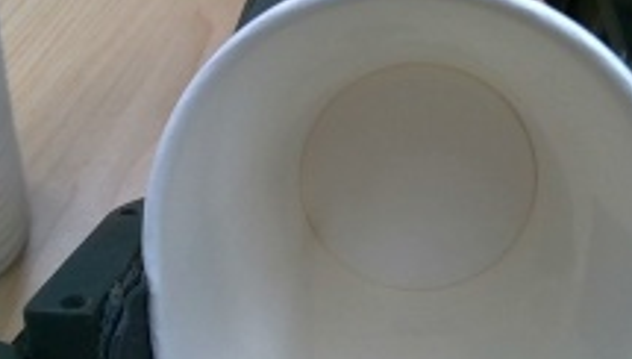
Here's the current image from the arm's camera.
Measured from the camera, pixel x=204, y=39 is 33.9 cm away.
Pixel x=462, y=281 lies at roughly 11.7 cm from the camera.
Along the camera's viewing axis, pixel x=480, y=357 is 9.9 cm out.
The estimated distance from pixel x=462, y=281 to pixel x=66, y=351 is 7.3 cm.
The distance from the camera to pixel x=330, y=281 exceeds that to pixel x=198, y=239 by 3.2 cm.
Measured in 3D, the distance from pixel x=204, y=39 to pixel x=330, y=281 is 24.6 cm.
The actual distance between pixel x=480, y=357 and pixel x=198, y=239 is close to 4.9 cm.
